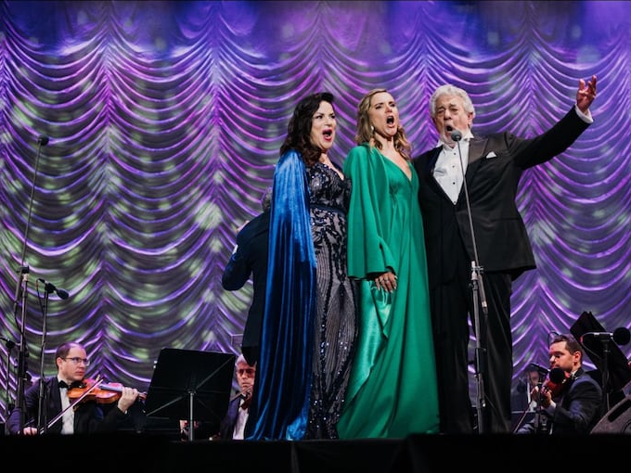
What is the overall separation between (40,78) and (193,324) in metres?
3.62

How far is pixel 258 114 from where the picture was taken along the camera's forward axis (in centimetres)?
1016

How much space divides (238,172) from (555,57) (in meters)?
4.18

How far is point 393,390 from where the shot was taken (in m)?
4.17

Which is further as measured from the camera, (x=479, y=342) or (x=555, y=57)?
(x=555, y=57)

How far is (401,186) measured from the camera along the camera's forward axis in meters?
4.46

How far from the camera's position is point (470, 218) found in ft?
13.9

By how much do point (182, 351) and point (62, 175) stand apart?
5.44 metres

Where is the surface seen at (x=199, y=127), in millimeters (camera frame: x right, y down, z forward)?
(-1436, -1345, 10157)

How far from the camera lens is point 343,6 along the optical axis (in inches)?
410

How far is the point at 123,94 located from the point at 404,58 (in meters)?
3.50

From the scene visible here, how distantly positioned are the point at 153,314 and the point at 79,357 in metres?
3.18

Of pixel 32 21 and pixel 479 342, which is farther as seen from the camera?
pixel 32 21

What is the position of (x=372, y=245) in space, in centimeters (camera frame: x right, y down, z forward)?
(29, 4, 419)

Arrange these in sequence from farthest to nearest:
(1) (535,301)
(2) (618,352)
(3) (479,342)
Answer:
(1) (535,301) → (2) (618,352) → (3) (479,342)

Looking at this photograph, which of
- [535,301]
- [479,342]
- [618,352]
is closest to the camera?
[479,342]

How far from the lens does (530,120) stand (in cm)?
1010

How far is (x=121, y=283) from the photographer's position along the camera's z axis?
9932 mm

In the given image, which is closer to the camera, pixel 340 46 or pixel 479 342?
pixel 479 342

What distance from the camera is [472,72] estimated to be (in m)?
10.2

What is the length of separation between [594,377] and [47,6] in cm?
798

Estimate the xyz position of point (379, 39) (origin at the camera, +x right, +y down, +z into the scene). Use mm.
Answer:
(808, -2470, 10289)

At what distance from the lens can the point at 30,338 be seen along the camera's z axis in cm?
974
